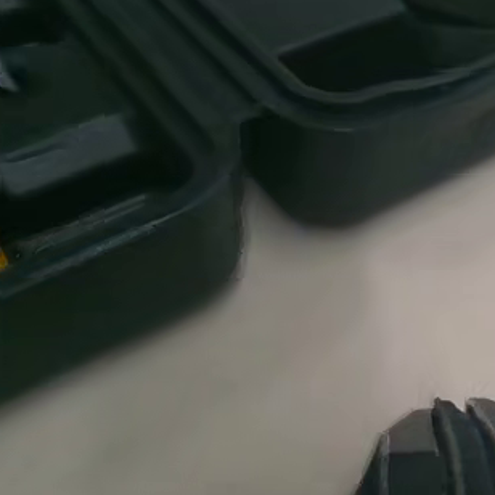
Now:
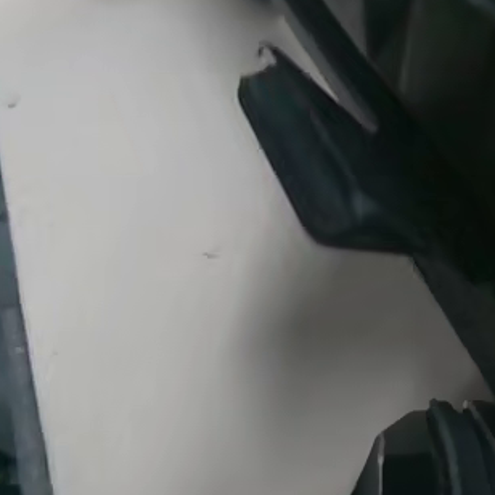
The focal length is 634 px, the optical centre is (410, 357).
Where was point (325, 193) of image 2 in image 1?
moved
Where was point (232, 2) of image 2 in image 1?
out of view
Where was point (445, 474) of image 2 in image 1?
on the gripper
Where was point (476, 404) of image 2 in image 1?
on the gripper
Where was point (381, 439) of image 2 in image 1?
on the gripper
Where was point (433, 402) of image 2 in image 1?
on the gripper
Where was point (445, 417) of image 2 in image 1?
on the gripper
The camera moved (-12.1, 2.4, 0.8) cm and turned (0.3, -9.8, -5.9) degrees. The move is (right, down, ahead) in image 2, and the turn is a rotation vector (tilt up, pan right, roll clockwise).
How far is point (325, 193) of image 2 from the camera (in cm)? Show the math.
Same point in image 1: it moved, so can't triangulate
Estimated depth ≈ 6.2 cm
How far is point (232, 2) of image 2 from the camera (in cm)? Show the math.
Same point in image 1: out of view, so can't triangulate
Estimated depth ≈ 16.8 cm
